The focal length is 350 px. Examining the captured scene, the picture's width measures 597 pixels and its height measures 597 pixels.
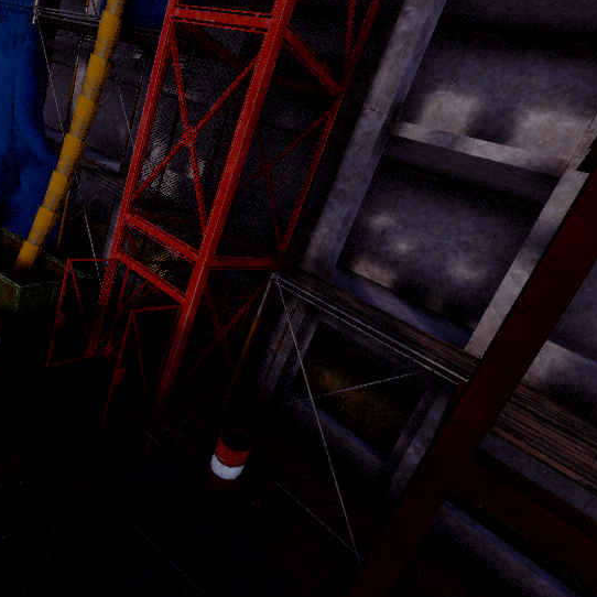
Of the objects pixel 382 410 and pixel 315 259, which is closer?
pixel 315 259

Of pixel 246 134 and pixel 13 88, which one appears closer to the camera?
pixel 246 134

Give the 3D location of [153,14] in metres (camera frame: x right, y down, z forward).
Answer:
(-3.50, -6.86, 8.13)

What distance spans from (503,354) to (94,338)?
8339 mm

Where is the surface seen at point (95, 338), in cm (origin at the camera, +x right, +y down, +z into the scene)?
(-492, 95, 835)

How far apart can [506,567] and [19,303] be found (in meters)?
11.4

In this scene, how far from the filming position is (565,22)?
8.46 metres

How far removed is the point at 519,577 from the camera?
7.05 m

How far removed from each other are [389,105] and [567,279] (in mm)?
5836

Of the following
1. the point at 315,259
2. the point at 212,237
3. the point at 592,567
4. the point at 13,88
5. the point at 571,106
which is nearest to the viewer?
the point at 592,567

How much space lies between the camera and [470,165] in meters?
7.83

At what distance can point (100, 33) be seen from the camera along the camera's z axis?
8.07m

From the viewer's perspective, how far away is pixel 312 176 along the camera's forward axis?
804 cm

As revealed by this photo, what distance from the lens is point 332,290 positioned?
7483mm

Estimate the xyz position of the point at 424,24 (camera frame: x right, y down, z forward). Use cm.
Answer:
(249, -545, 693)

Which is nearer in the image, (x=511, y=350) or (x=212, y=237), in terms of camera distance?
(x=511, y=350)

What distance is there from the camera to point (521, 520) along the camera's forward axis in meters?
3.34

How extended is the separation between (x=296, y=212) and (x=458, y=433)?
5986mm

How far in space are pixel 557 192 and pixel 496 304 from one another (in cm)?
214

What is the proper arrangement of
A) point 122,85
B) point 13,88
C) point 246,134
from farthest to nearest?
point 122,85
point 13,88
point 246,134

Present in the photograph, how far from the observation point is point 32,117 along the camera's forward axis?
10651 millimetres

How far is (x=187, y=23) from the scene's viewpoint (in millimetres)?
6232

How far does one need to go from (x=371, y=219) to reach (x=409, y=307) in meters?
3.53
